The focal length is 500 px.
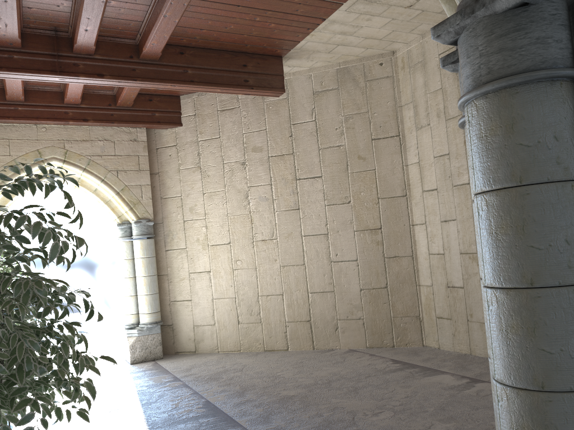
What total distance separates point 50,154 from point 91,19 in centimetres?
240

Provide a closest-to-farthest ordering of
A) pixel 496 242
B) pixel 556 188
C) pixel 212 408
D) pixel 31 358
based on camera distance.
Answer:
1. pixel 556 188
2. pixel 496 242
3. pixel 31 358
4. pixel 212 408

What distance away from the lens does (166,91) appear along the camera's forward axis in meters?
6.21

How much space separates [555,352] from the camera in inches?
43.2

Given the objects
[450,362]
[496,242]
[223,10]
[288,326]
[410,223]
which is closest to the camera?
[496,242]

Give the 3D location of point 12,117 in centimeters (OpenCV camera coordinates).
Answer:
(-306, -135, 554)

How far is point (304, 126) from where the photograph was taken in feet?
19.4

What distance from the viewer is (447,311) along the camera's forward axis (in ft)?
17.0

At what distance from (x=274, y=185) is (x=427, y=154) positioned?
1.83 metres

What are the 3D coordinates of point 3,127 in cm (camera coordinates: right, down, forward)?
(-320, -125, 562)

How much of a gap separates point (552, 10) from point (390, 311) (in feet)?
15.6

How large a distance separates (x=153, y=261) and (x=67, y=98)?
7.03ft

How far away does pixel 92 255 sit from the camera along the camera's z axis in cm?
770

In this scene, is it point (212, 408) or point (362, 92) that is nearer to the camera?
point (212, 408)

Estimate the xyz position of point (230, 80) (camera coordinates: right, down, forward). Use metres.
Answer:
(-0.59, -1.64, 5.16)

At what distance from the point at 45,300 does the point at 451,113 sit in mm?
4338

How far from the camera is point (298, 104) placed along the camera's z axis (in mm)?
5952

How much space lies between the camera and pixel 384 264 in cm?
565

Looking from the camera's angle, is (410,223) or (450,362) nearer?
(450,362)

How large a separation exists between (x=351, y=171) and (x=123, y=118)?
2.86m

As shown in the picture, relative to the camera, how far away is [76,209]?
7.64 metres

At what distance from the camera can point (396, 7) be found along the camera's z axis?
458 centimetres

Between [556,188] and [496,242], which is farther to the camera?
[496,242]
